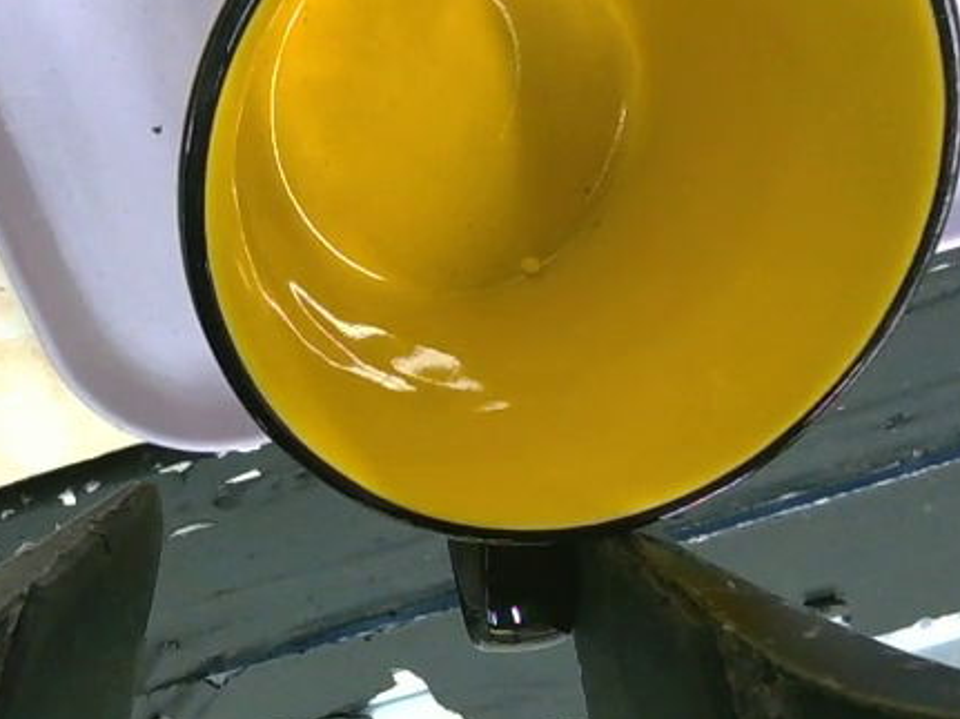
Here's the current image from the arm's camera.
<question>what is distance of the yellow-orange cup at (566, 172) to the camera
[inches] Return JSON.</question>
<answer>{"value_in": 6.5}</answer>
<question>Relative to the hand, does the yellow-orange cup at (566, 172) fall on the left or right? Return JSON.</question>
<answer>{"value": "right"}</answer>
